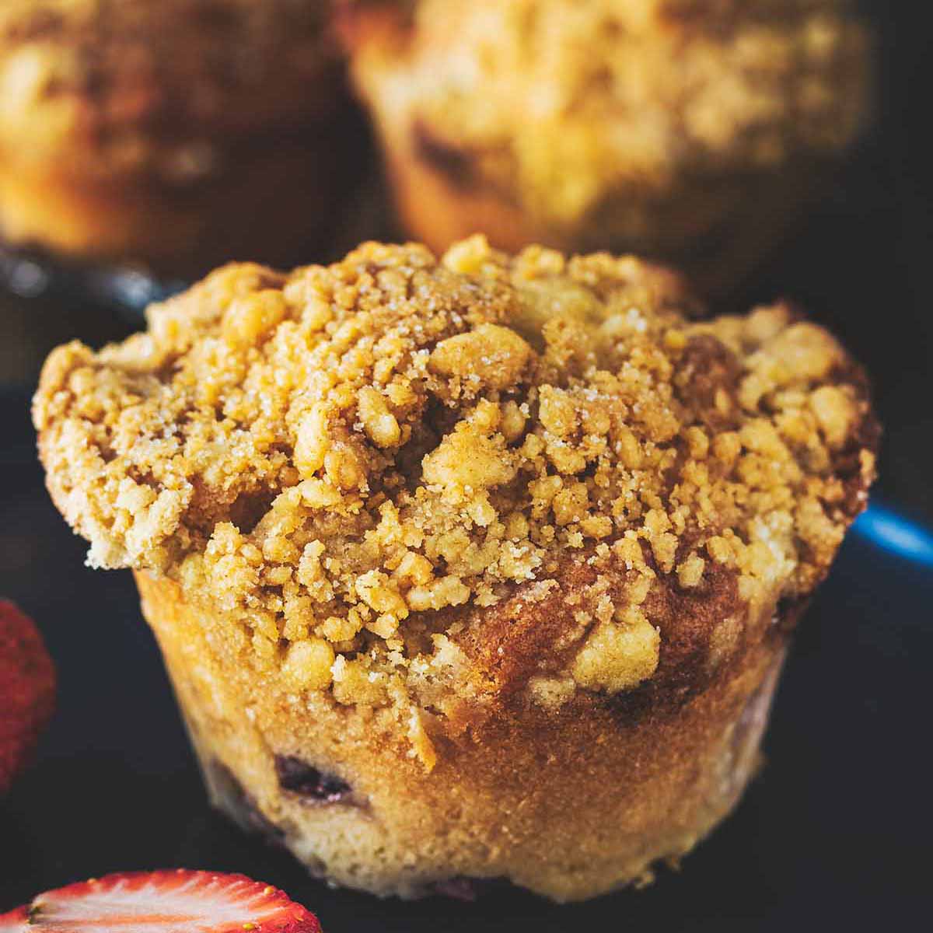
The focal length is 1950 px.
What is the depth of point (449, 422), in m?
0.197
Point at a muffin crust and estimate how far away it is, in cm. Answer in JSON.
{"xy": [465, 479], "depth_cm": 19.2}
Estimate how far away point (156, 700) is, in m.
0.238
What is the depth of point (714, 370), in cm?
20.9
